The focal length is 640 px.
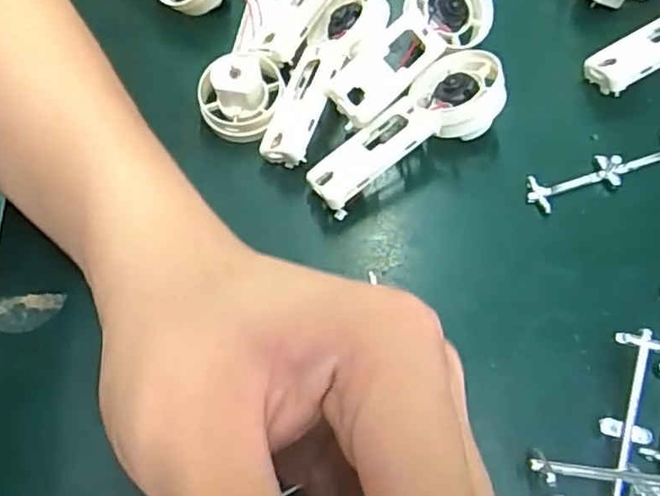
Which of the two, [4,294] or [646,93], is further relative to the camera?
[646,93]

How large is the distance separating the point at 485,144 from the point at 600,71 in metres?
0.060

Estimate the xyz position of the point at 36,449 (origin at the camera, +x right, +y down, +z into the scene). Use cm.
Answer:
(-10.7, 7.4, 23.3)

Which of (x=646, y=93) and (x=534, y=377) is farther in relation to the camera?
(x=646, y=93)

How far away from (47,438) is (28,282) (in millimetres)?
66

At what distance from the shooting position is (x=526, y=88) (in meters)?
0.300

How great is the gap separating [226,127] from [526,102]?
137mm

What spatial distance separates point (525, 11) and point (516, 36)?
0.072 ft

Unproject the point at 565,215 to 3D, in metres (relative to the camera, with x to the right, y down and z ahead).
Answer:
(0.099, -0.013, 0.268)

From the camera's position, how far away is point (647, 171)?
0.275 m

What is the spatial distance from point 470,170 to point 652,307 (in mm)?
92

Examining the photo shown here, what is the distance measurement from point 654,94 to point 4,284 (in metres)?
0.294

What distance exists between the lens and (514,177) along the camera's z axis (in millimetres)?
277

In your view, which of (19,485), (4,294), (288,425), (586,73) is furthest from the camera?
(586,73)

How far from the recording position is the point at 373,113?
268 millimetres

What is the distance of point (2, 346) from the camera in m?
0.253

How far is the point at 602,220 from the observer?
0.267m

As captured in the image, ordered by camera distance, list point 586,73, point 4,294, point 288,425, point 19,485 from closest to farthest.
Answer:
1. point 288,425
2. point 19,485
3. point 4,294
4. point 586,73

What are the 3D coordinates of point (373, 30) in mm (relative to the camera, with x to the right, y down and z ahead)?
(19, -93, 276)

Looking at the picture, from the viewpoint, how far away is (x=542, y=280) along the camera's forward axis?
0.257 meters

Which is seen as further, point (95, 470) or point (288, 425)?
point (95, 470)

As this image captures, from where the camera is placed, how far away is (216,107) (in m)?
0.288

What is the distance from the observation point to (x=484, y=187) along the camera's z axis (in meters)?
0.277
